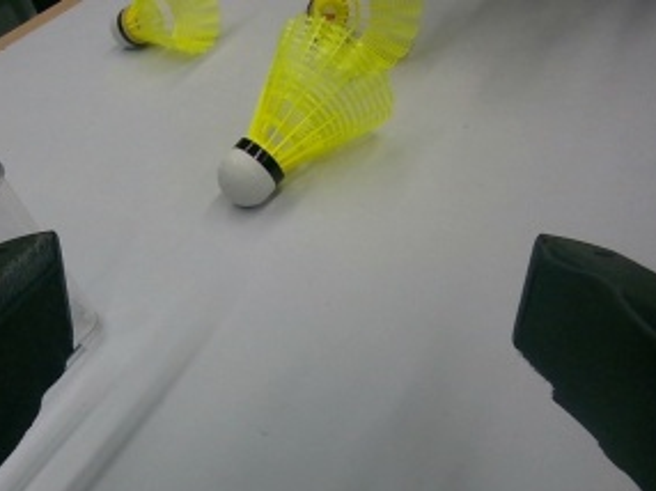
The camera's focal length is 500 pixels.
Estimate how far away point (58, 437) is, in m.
0.173
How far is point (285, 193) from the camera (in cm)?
23.4
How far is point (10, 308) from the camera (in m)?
0.074
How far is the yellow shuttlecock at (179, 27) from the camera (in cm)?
36.8
